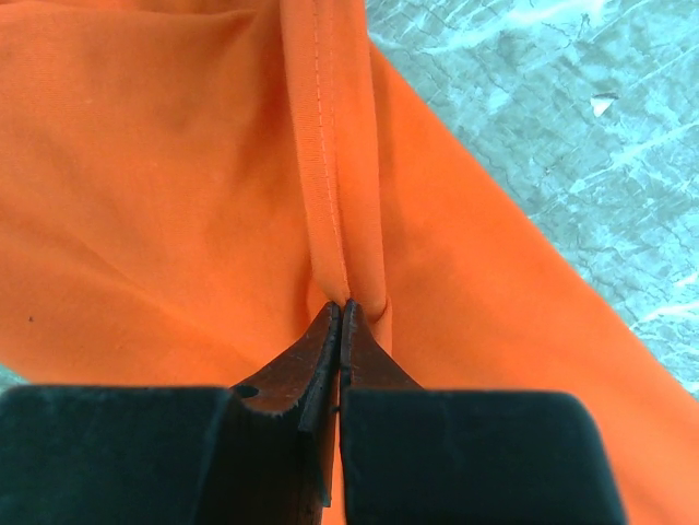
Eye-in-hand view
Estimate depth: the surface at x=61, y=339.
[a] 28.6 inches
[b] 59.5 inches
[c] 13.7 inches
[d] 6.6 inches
[d] 6.6 inches

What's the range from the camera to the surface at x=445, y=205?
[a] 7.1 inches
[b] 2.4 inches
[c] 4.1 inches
[a] 7.1 inches

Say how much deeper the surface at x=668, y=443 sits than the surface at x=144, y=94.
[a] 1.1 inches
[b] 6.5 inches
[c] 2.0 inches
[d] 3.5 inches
[c] 2.0 inches

